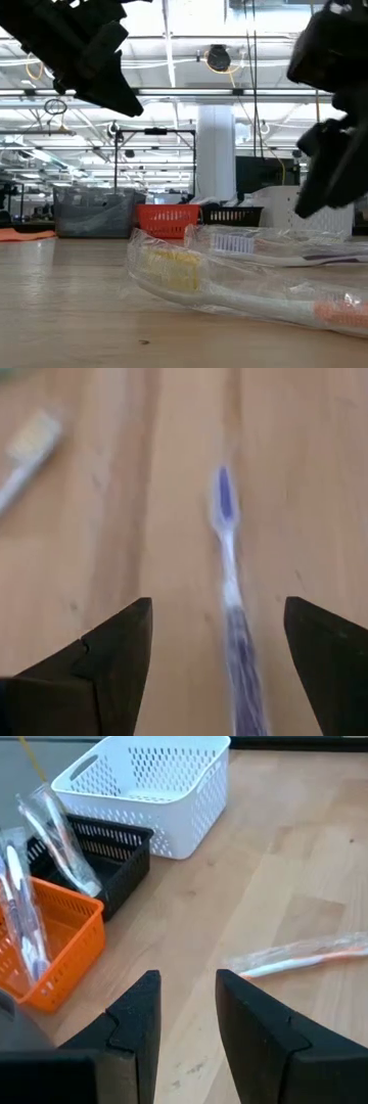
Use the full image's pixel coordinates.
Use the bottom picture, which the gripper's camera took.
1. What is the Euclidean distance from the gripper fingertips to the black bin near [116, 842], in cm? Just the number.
31
